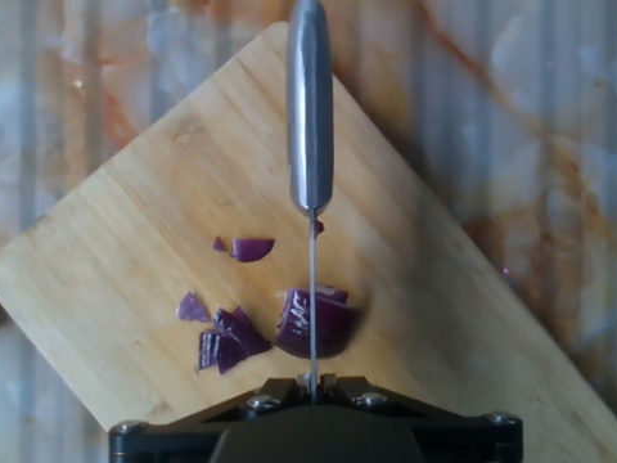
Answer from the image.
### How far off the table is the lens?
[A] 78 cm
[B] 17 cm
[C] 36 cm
C

